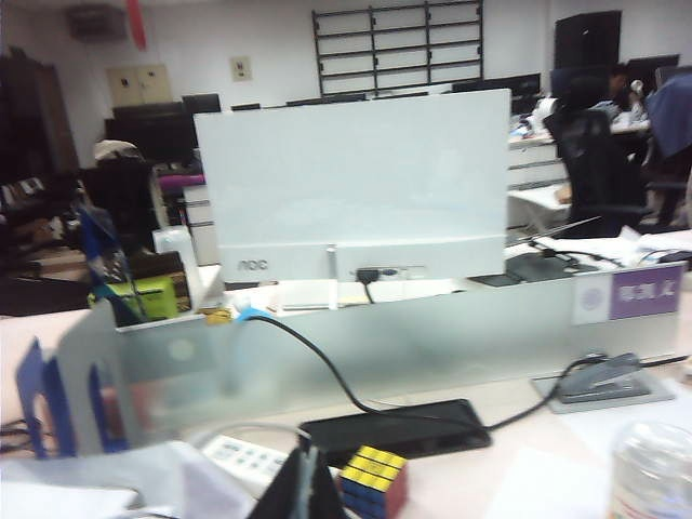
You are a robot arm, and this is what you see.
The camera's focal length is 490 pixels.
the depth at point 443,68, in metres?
5.91 metres.
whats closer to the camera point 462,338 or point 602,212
Point 462,338.
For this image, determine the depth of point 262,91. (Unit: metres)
6.08 metres.
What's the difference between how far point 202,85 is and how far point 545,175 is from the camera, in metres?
2.01 metres.
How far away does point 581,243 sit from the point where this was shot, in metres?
1.41 metres.
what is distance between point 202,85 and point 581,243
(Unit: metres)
5.67 metres.
